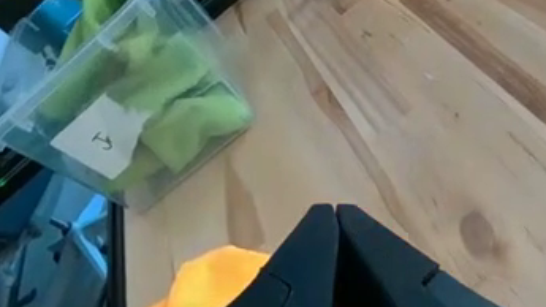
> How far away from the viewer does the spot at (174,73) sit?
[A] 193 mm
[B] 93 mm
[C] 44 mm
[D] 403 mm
D
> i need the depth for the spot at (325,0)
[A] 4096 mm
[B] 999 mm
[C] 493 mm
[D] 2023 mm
C
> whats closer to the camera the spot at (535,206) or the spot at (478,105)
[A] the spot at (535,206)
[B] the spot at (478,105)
A
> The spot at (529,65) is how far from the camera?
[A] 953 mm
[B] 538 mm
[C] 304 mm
C
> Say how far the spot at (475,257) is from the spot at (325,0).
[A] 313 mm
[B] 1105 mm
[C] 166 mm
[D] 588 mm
A
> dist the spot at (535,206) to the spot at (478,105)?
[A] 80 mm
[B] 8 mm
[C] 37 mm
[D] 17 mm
A
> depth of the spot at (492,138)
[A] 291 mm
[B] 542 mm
A
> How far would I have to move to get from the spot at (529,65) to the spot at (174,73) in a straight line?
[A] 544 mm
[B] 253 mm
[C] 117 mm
B
